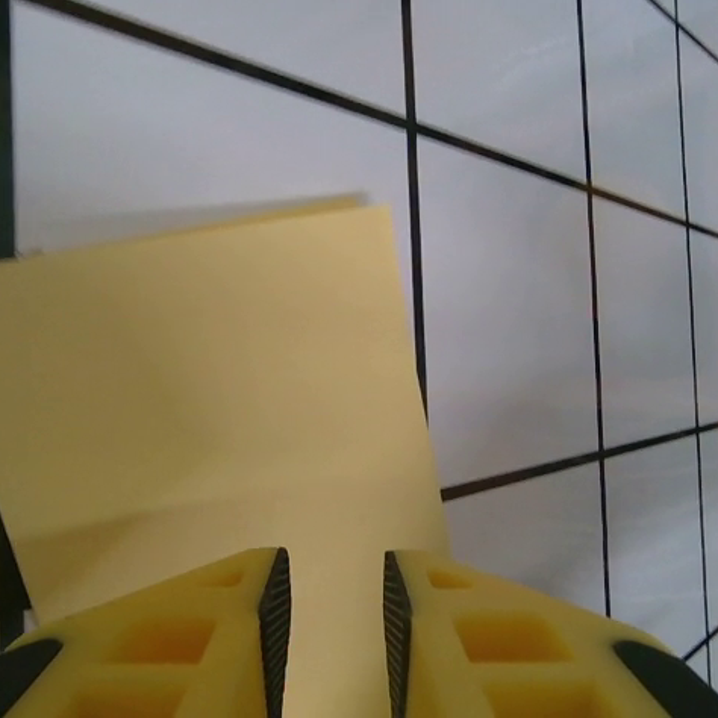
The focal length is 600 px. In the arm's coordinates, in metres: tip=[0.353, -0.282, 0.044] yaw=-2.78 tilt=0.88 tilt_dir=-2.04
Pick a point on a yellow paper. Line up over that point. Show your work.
Yellow paper: at (188, 399)
Going straight down, the gripper lands at: (222, 541)
Error right in the image ≈ -0.009 m
Error up in the image ≈ 0.028 m
Image right, in the arm's axes = (cos(yaw), sin(yaw)) = (cos(-2.78), sin(-2.78)) = (-0.935, -0.354)
Image up, in the arm's axes = (-sin(yaw), cos(yaw)) = (0.354, -0.935)
Move = error right · image right + error up · image up = -0.009 · (-0.935, -0.354) + 0.028 · (0.354, -0.935) = (0.018, -0.023) m
Goal = tip + move = (0.353, -0.282) + (0.018, -0.023) = (0.371, -0.305) m
Distance to move = √(0.018² + (-0.023)²) = 0.029 m
Lined up to begin with (within 0.02 m)? 0.029 ≥ 0.02, so no
